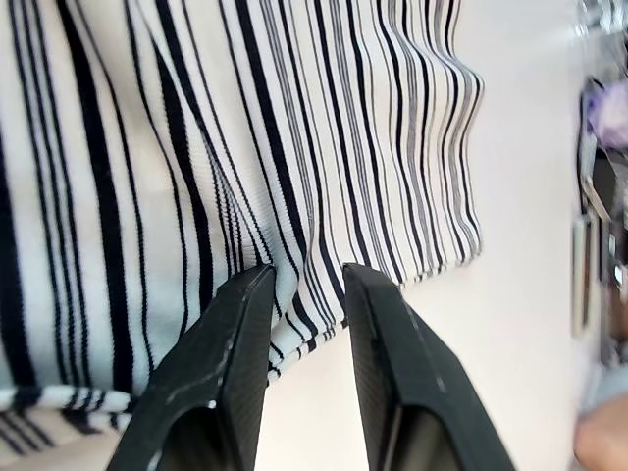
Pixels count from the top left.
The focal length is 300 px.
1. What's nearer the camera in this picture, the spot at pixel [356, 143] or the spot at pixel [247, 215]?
the spot at pixel [247, 215]
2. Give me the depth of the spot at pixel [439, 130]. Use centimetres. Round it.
approx. 16 cm
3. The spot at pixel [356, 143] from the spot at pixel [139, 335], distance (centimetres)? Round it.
approx. 11 cm
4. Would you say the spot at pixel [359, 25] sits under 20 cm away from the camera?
yes
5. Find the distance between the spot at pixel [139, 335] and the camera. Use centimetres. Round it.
approx. 8 cm
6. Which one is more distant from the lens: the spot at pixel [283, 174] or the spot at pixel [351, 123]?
the spot at pixel [351, 123]
